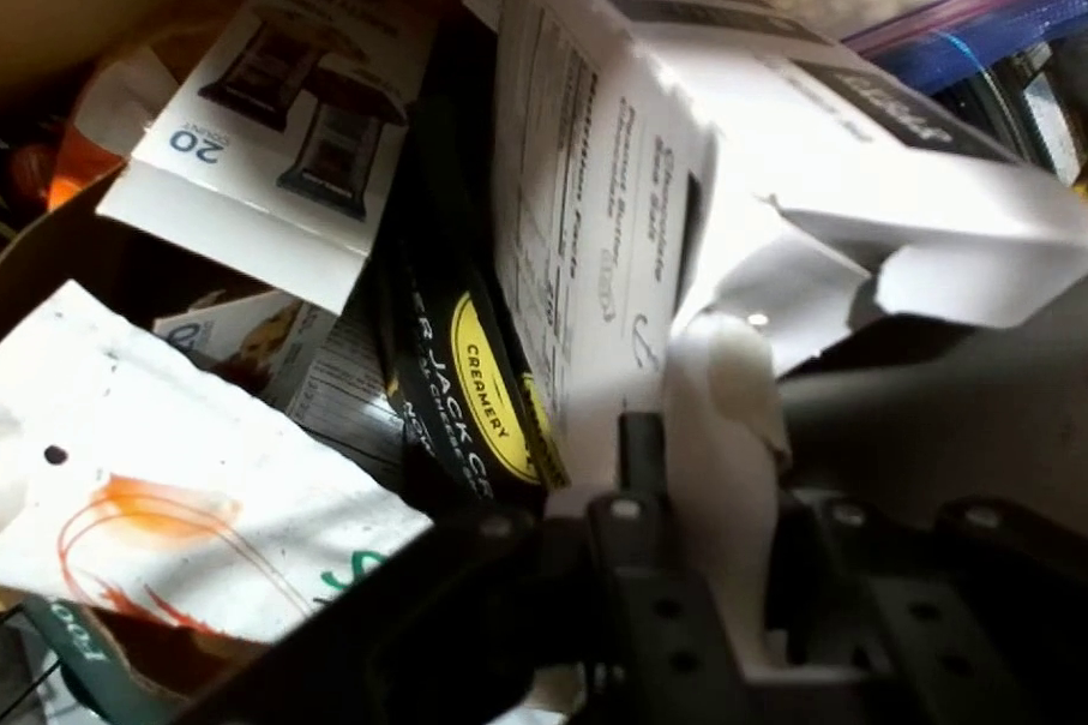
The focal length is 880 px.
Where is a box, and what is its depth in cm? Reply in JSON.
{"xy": [258, 174], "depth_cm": 31.2}
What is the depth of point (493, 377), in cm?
39.3
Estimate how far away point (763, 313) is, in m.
0.149
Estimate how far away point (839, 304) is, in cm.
14.6
